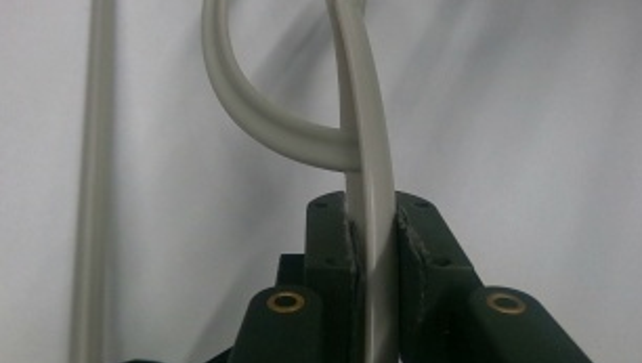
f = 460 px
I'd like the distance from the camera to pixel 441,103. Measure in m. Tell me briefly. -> Approximately 0.175 meters.
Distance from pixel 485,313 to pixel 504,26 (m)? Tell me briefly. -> Best guess: 0.162 meters.
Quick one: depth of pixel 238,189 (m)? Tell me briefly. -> About 0.158 meters from the camera.
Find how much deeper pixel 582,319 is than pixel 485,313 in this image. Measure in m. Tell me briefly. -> The gap is 0.070 meters.
